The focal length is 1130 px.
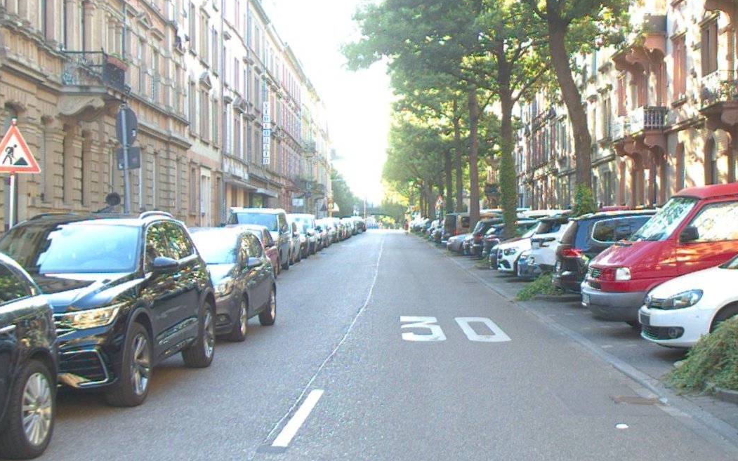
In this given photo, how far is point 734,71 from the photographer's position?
35.6m

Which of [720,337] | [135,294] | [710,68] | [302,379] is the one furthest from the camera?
[710,68]

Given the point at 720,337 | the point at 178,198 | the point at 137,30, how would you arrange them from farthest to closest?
the point at 178,198, the point at 137,30, the point at 720,337

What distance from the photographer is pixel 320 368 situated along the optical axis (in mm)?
12548

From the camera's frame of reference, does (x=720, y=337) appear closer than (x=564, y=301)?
Yes

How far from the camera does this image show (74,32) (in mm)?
32778

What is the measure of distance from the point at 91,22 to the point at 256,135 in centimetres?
4264

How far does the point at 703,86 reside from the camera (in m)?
35.4

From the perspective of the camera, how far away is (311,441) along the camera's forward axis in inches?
327

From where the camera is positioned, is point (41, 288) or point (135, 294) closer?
point (41, 288)

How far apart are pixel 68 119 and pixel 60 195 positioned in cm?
217

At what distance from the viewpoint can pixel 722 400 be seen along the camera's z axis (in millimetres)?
9807

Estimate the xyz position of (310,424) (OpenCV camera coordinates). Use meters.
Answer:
(-0.47, 1.47, 9.09)

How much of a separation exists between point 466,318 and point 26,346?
38.9 ft

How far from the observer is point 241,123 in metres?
68.1

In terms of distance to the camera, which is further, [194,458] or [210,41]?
[210,41]

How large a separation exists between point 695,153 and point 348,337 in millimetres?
27000

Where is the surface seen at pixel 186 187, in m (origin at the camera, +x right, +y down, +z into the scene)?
(-7.85, -1.77, 49.32)

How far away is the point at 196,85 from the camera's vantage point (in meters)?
52.8

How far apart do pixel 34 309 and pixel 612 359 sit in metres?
7.33

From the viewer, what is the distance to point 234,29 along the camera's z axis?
6620cm

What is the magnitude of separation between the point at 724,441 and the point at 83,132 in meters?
28.0

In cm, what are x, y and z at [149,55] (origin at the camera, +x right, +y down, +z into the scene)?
(-815, -622, 4273)
